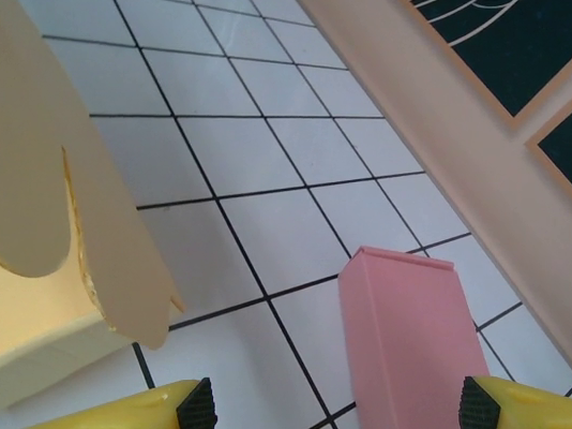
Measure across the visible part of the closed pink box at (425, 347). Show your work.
Real size: about 11.1 cm
Edge pixels: (347, 358), (479, 341)
Size in pixels = sqrt((479 - 347)^2 + (358 - 341)^2) = 133 px
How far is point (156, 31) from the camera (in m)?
0.455
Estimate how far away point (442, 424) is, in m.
0.285
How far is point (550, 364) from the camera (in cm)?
44.4
